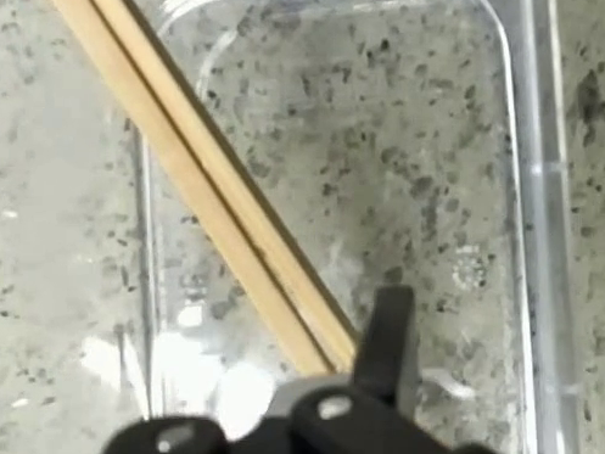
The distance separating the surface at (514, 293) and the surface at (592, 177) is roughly 3.5 cm.
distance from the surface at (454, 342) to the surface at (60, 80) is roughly 12.7 cm
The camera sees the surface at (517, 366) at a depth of 21.6 cm.
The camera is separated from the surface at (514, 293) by 21.6 cm.
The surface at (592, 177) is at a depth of 21.2 cm.
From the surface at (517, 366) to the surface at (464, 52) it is 8.0 cm.
